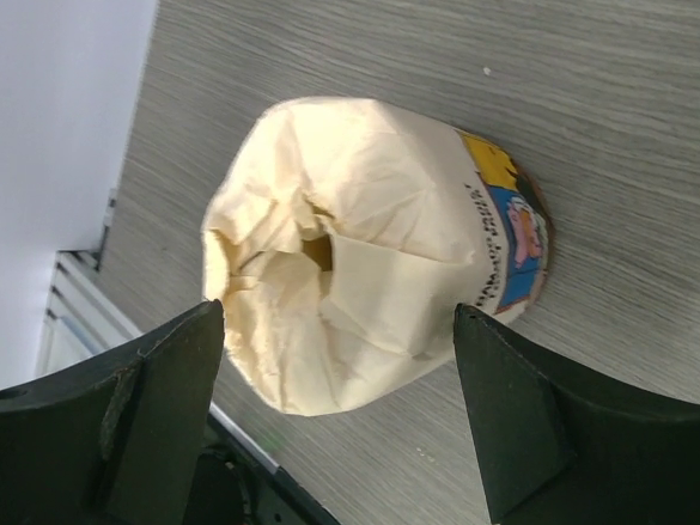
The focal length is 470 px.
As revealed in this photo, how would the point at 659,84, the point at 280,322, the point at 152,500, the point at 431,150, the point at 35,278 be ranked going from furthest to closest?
the point at 35,278 > the point at 659,84 > the point at 280,322 > the point at 431,150 > the point at 152,500

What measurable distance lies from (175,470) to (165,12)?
0.368 meters

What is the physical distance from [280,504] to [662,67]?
0.331 metres

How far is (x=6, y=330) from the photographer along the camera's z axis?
19.02 inches

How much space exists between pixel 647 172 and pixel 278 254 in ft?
0.518

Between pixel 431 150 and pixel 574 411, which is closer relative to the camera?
pixel 574 411

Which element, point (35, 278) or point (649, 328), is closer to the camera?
point (649, 328)

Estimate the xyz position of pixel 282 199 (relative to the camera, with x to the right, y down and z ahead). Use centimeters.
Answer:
(-2.3, -2.2, 16.0)

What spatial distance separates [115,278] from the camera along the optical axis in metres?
0.430

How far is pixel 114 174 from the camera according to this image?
471mm

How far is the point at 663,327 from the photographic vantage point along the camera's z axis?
199 millimetres

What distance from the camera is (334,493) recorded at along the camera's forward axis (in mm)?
305

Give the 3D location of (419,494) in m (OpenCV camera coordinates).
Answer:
(0.040, 0.134, 0.270)

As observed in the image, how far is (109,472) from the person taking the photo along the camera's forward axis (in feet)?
0.264

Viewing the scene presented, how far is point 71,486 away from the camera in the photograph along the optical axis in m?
0.069

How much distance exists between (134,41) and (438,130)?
361 mm

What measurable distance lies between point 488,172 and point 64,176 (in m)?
0.431

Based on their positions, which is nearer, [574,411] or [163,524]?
[574,411]

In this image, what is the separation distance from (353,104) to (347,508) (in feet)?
0.847

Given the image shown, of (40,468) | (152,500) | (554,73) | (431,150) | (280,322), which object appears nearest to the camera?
(40,468)

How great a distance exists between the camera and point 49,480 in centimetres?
6.4

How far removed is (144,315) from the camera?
0.408 m

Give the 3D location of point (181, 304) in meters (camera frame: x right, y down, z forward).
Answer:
(-0.137, 0.034, 0.378)
